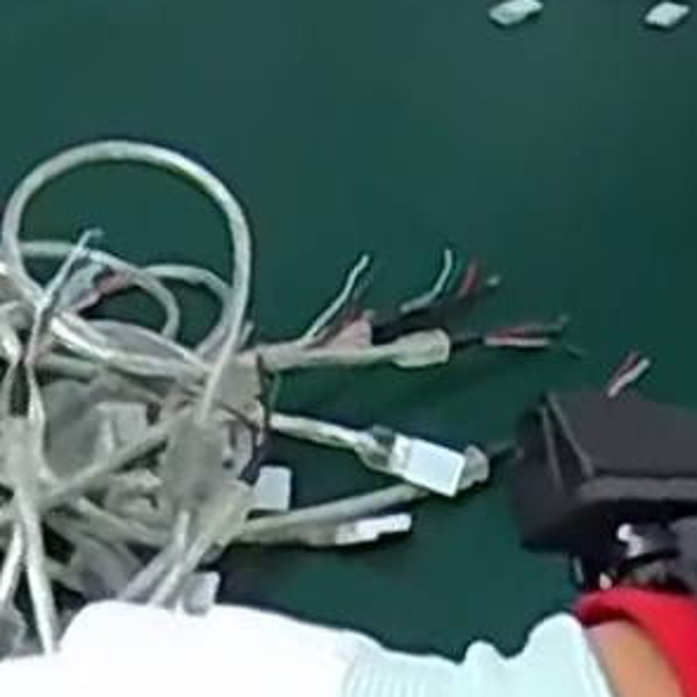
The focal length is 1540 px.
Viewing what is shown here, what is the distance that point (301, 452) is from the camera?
442mm

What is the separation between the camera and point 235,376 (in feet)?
1.426

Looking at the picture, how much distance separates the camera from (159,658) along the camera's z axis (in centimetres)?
31.6

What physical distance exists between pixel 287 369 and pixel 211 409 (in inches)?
0.99

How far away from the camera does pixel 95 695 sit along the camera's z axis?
1.014 feet

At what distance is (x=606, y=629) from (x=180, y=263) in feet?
0.871

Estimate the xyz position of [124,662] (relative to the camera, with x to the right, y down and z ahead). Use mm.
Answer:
(-45, 63, 315)

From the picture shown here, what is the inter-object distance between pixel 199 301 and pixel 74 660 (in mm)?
228

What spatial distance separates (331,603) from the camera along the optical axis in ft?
1.393

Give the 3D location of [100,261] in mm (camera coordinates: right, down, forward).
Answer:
(-84, -29, 520)

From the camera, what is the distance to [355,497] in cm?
43.3

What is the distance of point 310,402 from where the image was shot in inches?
17.44

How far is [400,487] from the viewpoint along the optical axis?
0.439 m

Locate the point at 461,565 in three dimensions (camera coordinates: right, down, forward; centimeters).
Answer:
(3.0, 5.9, 43.2)

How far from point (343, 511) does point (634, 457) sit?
13.5 centimetres

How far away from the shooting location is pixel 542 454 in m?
0.319
